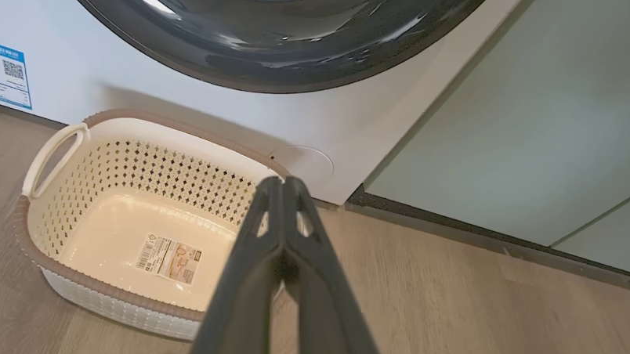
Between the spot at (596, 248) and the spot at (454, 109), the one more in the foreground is the spot at (454, 109).
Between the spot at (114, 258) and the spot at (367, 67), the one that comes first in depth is the spot at (367, 67).
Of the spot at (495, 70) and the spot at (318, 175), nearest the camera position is the spot at (495, 70).
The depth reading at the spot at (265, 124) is 53.7 centimetres.
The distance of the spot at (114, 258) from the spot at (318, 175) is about 31.3 centimetres.
